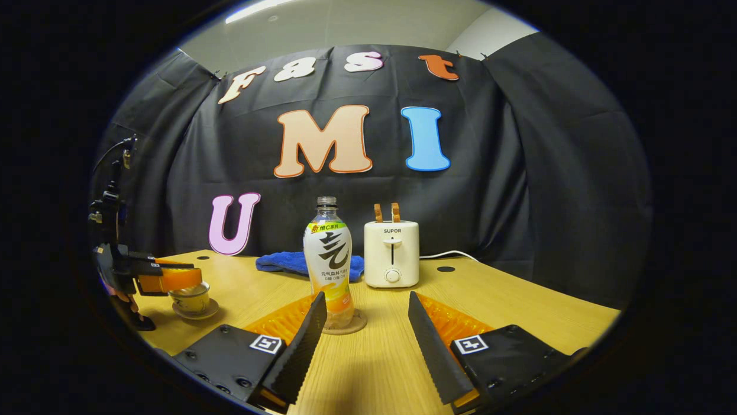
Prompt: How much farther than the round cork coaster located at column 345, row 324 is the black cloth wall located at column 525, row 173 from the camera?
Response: around 40.0 cm

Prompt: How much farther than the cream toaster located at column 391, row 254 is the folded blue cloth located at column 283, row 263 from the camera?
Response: around 7.6 cm

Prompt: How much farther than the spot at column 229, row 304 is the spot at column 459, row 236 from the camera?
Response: around 41.6 cm

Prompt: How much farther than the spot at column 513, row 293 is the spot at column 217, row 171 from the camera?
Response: around 45.2 cm

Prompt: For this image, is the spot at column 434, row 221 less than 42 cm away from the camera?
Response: no

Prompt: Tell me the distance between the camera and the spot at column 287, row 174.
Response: around 69.0 cm

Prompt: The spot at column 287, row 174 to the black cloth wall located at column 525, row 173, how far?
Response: around 104.0 cm

